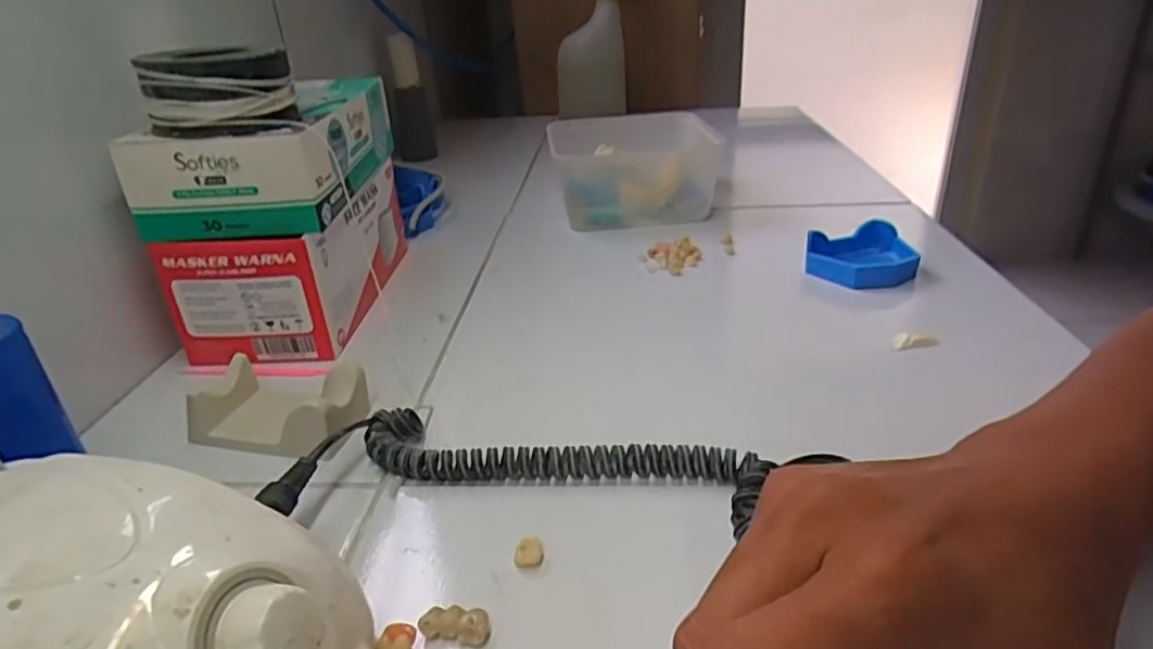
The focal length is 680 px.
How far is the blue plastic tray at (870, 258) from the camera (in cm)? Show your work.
Opposite edges: (805, 262), (920, 255)
Real size ≈ 9.0 cm
Size in the image = √((920 - 805)² + (262 - 255)²) = 115 px
Depth = focal length × real size / size in the image = 680 × 9.0 / 115 = 53.2 cm
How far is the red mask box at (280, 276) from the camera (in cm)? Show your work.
Opposite edges: (173, 322), (407, 241)
Real size ≈ 18.7 cm
Size in the image = √((407 - 173)² + (322 - 241)²) = 248 px
Depth = focal length × real size / size in the image = 680 × 18.7 / 248 = 51.3 cm
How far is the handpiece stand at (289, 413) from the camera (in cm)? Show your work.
Opposite edges: (185, 397), (370, 411)
Real size ≈ 10.5 cm
Size in the image = √((370 - 185)² + (411 - 397)²) = 186 px
Depth = focal length × real size / size in the image = 680 × 10.5 / 186 = 38.4 cm
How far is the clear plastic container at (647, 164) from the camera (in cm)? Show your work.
Opposite edges: (550, 154), (725, 141)
Real size ≈ 18.2 cm
Size in the image = √((725 - 550)² + (154 - 141)²) = 175 px
Depth = focal length × real size / size in the image = 680 × 18.2 / 175 = 70.7 cm
